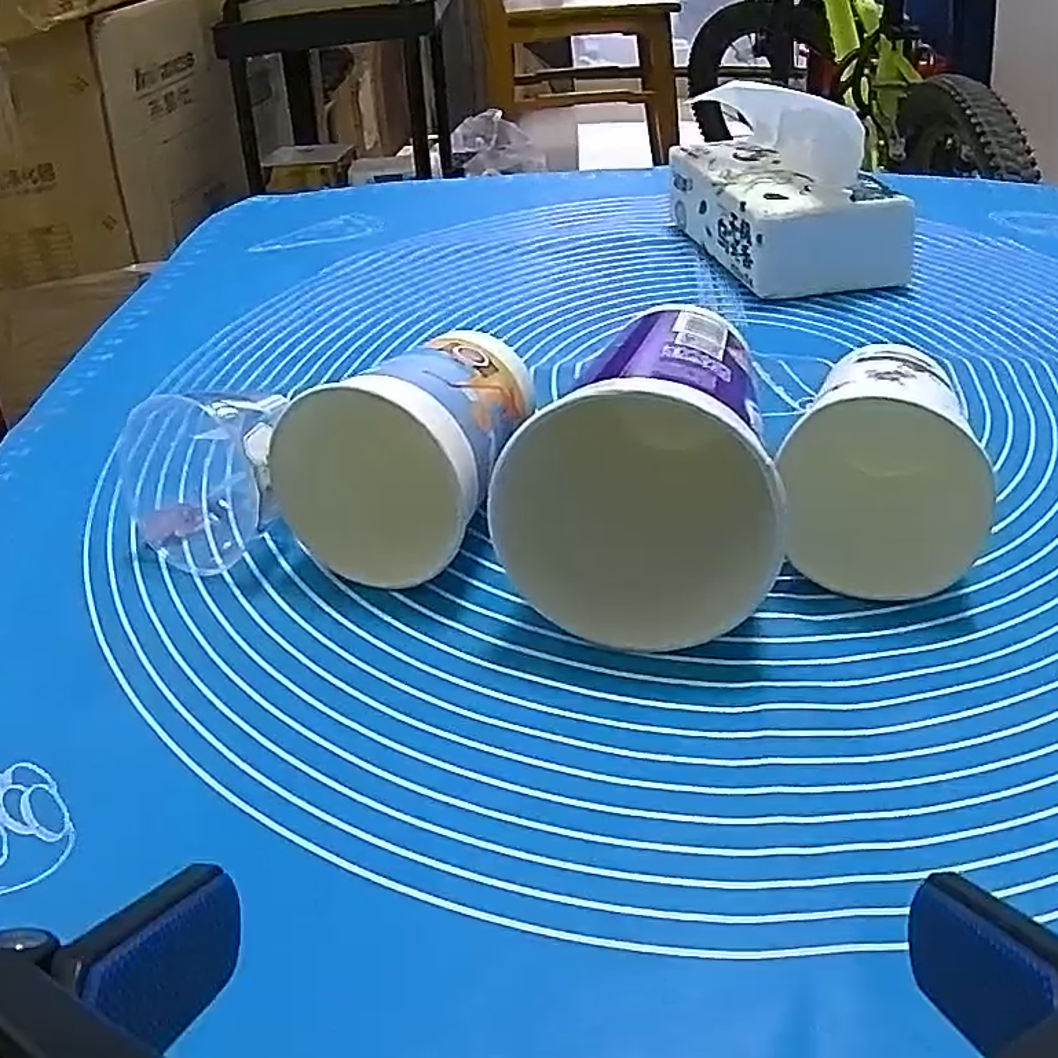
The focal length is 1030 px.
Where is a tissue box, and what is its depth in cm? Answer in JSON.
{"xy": [797, 240], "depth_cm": 46.4}
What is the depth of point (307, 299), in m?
0.523
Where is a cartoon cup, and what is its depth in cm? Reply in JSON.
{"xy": [376, 464], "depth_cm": 29.9}
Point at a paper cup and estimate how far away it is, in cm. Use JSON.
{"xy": [636, 506], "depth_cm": 27.0}
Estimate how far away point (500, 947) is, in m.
0.225
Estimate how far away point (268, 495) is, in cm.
31.7
